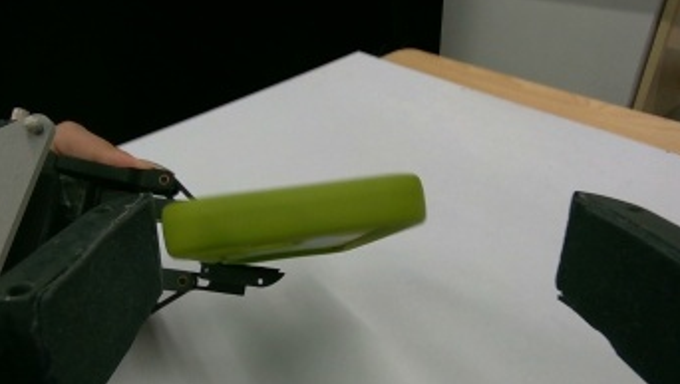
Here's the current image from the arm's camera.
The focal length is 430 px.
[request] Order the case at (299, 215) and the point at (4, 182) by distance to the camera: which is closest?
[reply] The case at (299, 215)
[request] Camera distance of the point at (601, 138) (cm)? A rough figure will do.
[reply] 40 cm
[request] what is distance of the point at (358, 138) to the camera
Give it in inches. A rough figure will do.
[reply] 18 in
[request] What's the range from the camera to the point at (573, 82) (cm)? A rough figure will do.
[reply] 148 cm
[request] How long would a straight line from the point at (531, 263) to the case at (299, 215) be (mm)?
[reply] 232 mm
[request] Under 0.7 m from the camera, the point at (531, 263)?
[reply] Yes
